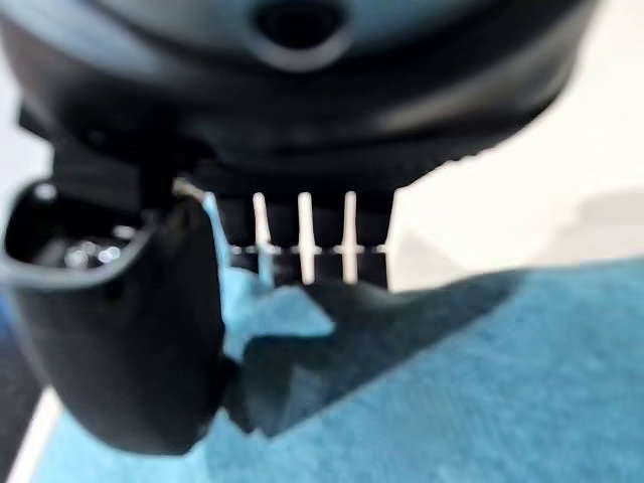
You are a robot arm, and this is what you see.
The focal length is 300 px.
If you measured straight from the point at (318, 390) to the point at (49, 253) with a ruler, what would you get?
7.0 centimetres.
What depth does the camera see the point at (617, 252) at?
21.3 centimetres.
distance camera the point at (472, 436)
6.6 centimetres.
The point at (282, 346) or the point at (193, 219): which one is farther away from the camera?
The point at (282, 346).
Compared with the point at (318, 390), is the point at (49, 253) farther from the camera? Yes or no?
No.
